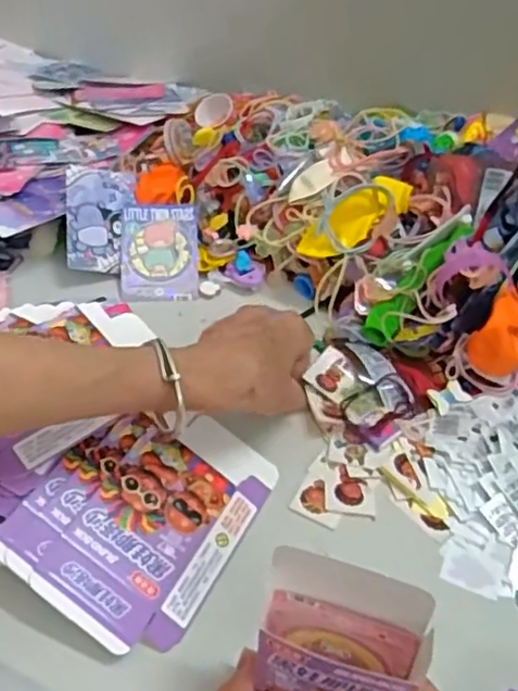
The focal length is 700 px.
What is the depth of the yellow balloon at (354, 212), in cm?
51.5
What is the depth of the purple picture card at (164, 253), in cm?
57.4
